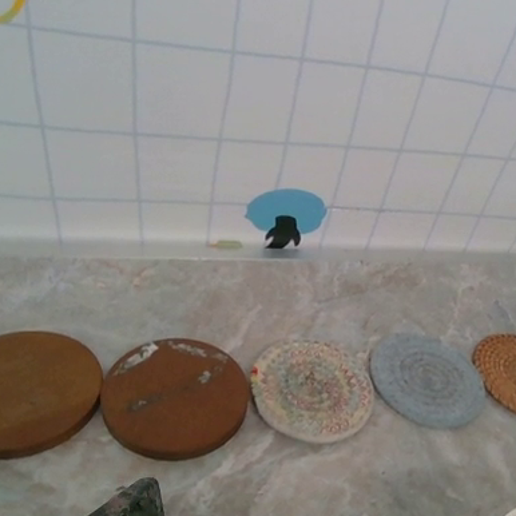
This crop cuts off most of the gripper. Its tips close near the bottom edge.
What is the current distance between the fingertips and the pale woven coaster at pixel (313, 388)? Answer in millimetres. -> 344 millimetres.
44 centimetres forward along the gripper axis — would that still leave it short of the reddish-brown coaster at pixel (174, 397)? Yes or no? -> No.
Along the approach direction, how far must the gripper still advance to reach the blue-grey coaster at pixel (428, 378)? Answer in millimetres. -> 330 millimetres.
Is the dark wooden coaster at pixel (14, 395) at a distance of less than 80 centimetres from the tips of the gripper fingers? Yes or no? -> Yes.
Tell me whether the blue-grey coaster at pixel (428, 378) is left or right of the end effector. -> Right.
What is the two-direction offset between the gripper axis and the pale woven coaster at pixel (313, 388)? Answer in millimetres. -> 22 millimetres left / 177 millimetres down.
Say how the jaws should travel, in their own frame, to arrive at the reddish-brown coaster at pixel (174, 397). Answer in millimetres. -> 125 millimetres left / 159 millimetres down / 255 millimetres forward.
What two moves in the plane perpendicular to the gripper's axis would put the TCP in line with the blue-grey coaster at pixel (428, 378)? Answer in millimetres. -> 80 millimetres right / 191 millimetres down.
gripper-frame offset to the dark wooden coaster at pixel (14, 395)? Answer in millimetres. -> 230 millimetres left / 140 millimetres down / 231 millimetres forward.
